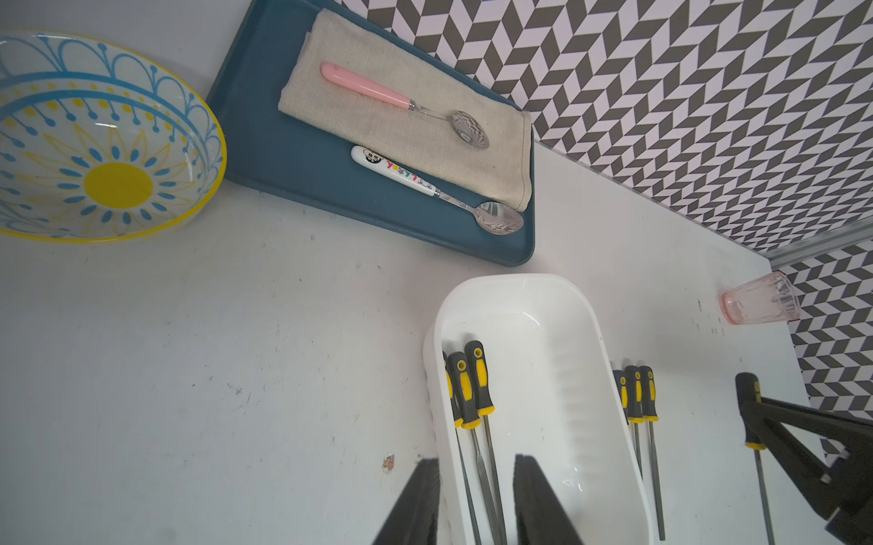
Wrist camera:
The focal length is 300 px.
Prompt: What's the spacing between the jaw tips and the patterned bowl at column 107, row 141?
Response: 321 millimetres

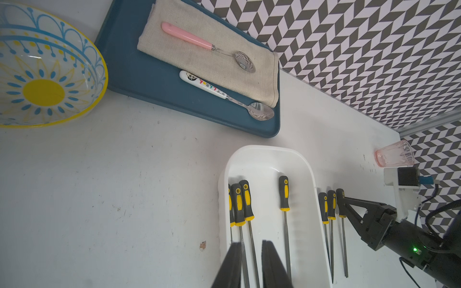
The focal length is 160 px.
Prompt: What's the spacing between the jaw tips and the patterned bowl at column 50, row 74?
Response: 305 millimetres

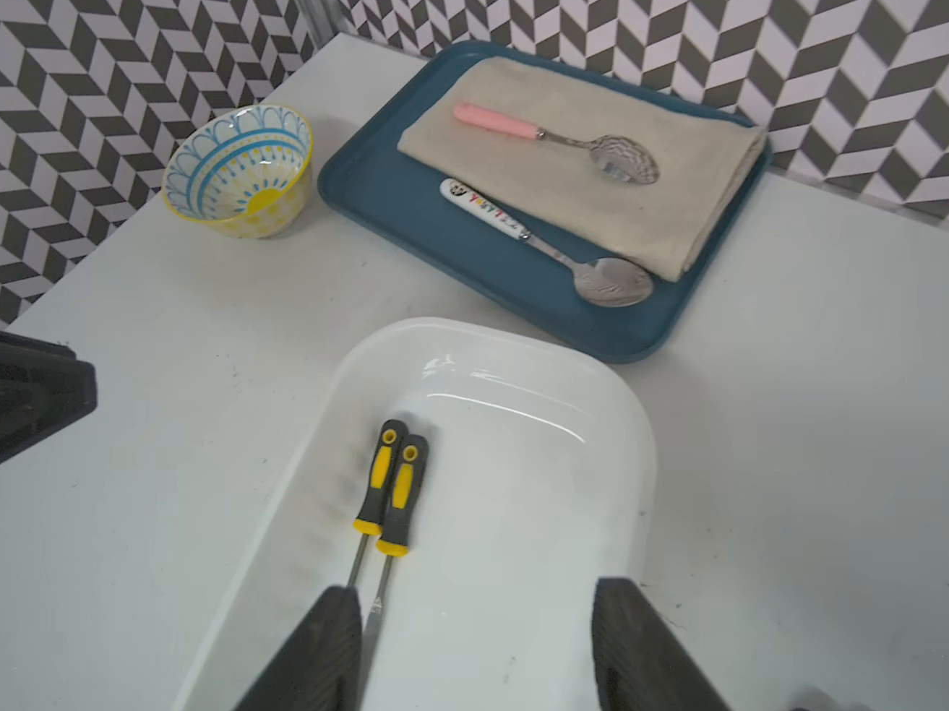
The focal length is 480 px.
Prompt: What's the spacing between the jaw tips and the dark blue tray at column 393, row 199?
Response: 347 millimetres

